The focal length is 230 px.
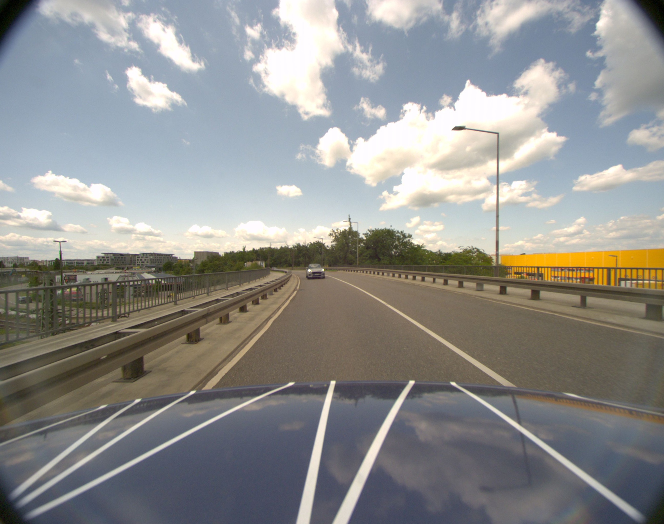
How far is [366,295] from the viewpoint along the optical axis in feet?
37.3

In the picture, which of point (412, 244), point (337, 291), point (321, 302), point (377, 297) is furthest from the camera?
point (412, 244)

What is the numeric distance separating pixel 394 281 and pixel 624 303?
42.8 feet

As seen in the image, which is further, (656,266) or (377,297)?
(656,266)

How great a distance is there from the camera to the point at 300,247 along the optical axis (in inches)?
2653

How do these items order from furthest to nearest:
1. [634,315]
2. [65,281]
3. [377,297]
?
[65,281]
[377,297]
[634,315]

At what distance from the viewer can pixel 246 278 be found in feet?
54.2

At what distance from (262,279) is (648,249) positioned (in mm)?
112024

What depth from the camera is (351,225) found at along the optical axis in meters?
48.4

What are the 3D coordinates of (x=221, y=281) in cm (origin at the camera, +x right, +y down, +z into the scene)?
(-578, 88, 1200)

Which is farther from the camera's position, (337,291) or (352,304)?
(337,291)

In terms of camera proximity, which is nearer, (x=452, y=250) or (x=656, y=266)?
(x=452, y=250)

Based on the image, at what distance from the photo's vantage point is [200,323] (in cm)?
401

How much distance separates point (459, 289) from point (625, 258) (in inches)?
4333

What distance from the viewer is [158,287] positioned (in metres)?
7.24

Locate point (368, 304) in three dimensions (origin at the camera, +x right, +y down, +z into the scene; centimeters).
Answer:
(136, 154, 895)

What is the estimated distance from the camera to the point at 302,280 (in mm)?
23230

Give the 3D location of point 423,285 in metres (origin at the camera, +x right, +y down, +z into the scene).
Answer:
(5.53, 1.28, 14.39)

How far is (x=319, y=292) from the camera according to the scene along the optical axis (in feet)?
44.0

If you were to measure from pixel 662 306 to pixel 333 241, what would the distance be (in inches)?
2050

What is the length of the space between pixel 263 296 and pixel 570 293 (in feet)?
29.3

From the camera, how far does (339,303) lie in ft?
31.3

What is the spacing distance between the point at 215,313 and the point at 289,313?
3.50 m
